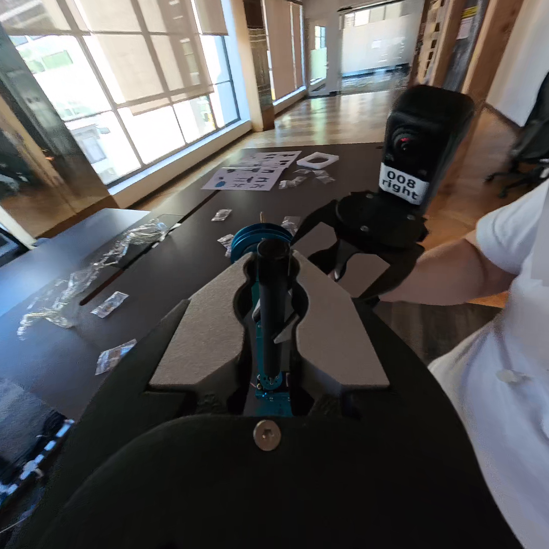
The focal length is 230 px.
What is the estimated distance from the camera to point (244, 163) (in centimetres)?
101.7

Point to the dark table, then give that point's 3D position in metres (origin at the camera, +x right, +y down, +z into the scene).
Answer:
[184, 237], at (-0.247, -0.101, 0.630)

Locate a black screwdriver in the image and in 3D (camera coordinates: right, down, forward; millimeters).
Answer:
[271, 303], at (-2, 18, 140)

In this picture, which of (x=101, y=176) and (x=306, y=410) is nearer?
(x=306, y=410)

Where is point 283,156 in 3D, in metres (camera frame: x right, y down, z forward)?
(0.039, -0.529, 1.030)

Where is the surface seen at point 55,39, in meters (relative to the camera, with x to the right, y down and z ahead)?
(-2.555, -2.742, 2.682)

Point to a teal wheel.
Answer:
(252, 240)

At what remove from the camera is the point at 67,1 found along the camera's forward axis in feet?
8.90

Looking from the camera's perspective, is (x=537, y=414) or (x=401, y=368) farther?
(x=537, y=414)

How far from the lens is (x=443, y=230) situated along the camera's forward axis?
2.17 meters

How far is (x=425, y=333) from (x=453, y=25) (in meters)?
4.54

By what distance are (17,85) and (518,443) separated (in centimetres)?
359.3

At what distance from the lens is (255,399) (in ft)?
0.99

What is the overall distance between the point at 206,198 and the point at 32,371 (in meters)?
0.62

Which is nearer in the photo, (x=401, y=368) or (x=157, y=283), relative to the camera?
(x=401, y=368)

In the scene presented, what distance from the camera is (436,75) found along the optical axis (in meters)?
3.59

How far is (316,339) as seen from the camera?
0.08 metres

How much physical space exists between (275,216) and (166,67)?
17.011 feet

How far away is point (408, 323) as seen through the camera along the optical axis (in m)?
1.51

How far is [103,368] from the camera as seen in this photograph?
0.36 m
